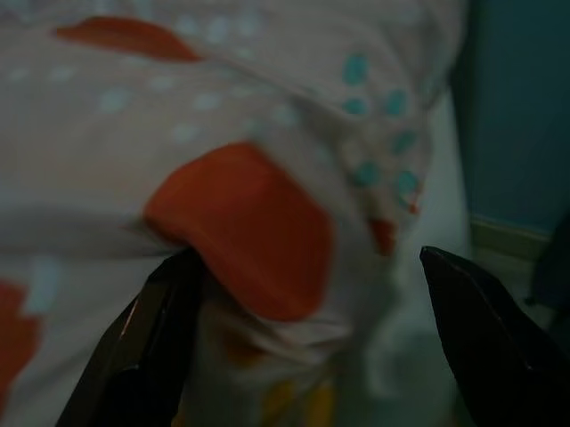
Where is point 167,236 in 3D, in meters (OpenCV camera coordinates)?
(-0.031, 0.007, 0.095)

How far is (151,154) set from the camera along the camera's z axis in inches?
3.96

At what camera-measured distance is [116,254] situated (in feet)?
0.315

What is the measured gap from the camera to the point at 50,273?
9.6cm

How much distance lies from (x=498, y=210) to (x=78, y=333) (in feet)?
3.055

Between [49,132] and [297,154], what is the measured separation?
0.247 feet

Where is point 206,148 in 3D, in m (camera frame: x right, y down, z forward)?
(-0.022, -0.017, 0.101)

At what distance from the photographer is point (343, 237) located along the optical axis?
104 millimetres

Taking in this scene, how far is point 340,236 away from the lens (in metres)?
0.104

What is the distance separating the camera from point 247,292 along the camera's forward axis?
0.089 meters

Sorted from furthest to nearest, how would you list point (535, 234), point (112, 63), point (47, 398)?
point (535, 234)
point (112, 63)
point (47, 398)

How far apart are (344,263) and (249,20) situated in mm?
124

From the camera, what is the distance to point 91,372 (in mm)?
67

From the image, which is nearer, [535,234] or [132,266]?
[132,266]

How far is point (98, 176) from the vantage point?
0.098m

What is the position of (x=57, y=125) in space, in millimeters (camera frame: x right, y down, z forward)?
(-69, -26, 109)

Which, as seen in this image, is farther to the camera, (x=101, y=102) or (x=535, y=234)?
(x=535, y=234)

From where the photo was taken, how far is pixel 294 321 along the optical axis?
9.4 cm

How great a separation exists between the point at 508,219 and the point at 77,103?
3.084ft

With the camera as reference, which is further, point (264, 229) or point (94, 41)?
point (94, 41)

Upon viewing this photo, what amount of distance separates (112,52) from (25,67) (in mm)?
30

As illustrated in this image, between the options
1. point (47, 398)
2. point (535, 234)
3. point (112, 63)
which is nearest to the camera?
point (47, 398)

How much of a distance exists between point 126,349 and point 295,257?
45mm
